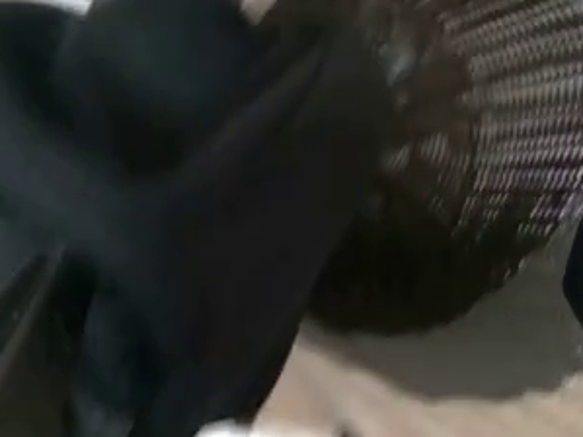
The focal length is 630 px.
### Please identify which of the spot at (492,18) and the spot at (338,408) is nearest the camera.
the spot at (338,408)

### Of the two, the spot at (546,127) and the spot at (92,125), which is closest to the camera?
The spot at (92,125), I think.

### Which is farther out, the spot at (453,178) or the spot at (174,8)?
I'd go with the spot at (453,178).

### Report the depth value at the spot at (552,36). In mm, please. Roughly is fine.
About 587 mm from the camera.

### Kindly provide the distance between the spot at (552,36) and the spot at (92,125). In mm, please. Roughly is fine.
About 549 mm apart.

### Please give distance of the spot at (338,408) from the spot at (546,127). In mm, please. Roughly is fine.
~492 mm

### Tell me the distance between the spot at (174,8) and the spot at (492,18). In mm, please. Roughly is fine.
About 524 mm, straight-line.

